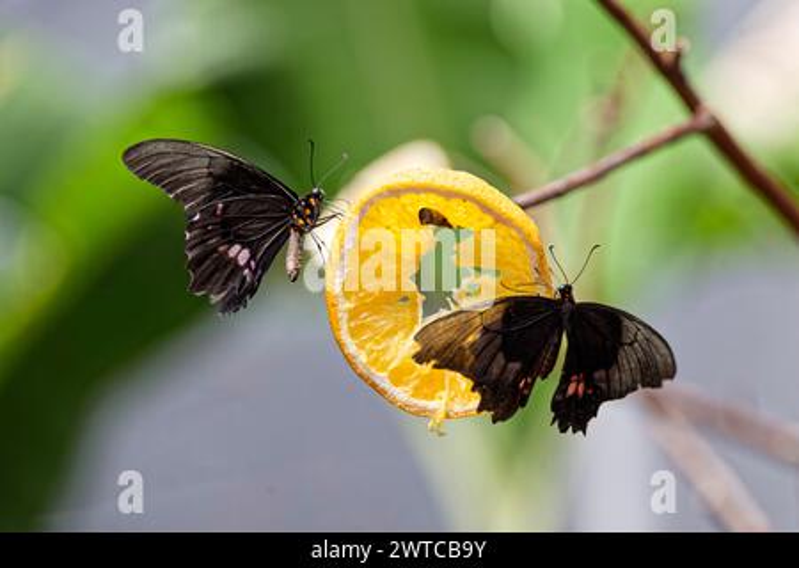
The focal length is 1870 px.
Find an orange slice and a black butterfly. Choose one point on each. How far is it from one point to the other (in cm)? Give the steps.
Orange slice: at (407, 297), depth ~ 58.4 cm
Black butterfly: at (535, 348), depth ~ 55.8 cm
Gap in the image plane ~ 4.1 cm
Depth gap = 58.4 - 55.8 = 2.6 cm
Straight-line distance = sqrt(gap in the image plane**2 + depth gap**2) = sqrt(4.1**2 + 2.6**2) = 4.9 cm
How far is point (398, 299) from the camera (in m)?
0.583
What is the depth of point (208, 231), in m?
0.597
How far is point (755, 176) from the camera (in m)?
0.608
